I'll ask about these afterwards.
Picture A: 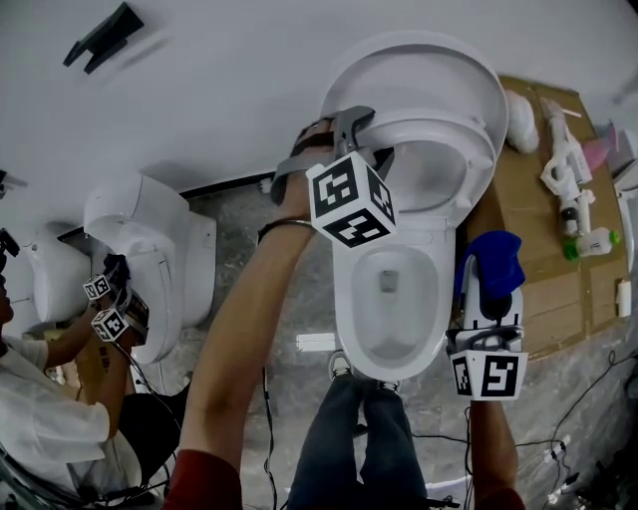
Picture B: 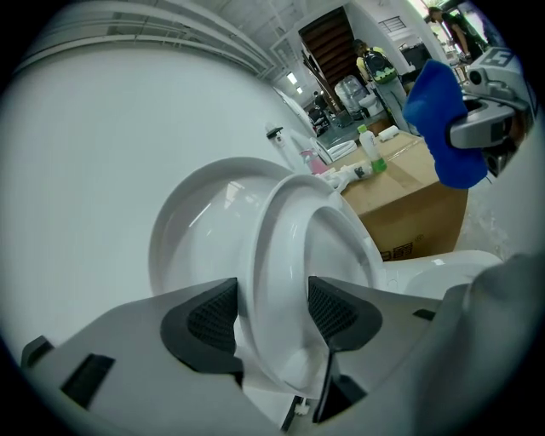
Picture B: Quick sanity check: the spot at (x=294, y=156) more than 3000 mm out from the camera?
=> nope
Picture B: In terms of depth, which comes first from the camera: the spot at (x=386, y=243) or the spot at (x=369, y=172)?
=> the spot at (x=386, y=243)
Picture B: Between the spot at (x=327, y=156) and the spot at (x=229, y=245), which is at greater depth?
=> the spot at (x=327, y=156)
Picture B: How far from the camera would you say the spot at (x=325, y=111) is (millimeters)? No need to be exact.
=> about 3847 mm
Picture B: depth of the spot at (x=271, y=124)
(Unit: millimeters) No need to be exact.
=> about 1117 mm
